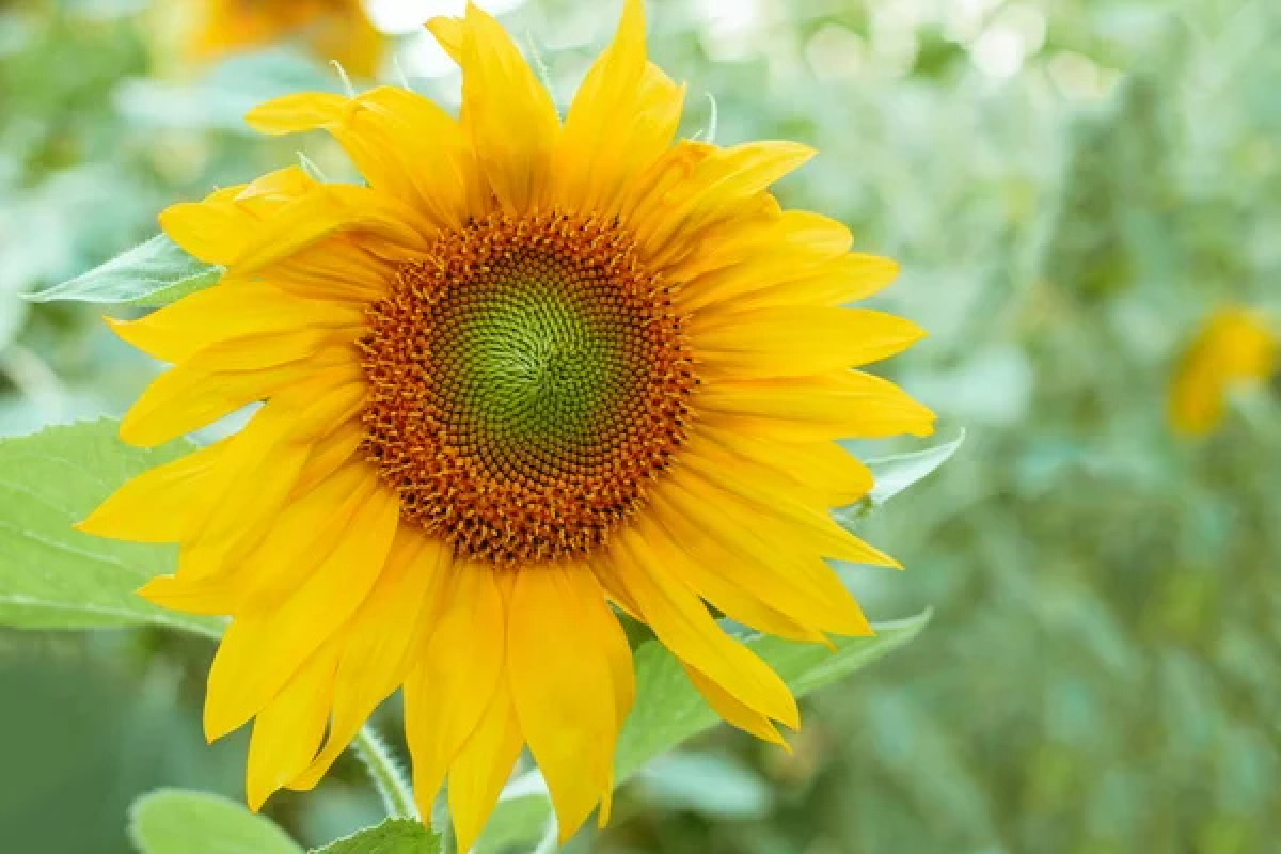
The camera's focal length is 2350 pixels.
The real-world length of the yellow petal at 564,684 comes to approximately 58 millimeters.
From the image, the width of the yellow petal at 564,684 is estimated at 21 millimeters.
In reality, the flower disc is 77 millimeters wide.
